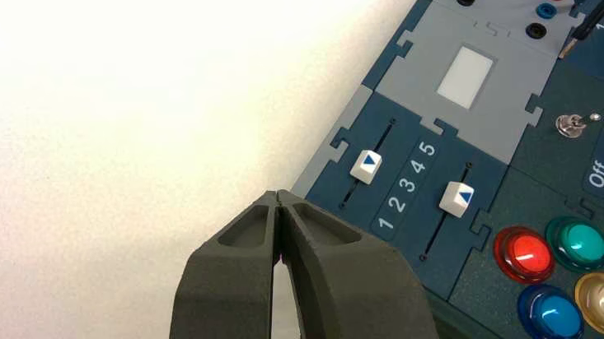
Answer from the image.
- the red button grip opening (centimeters): 3
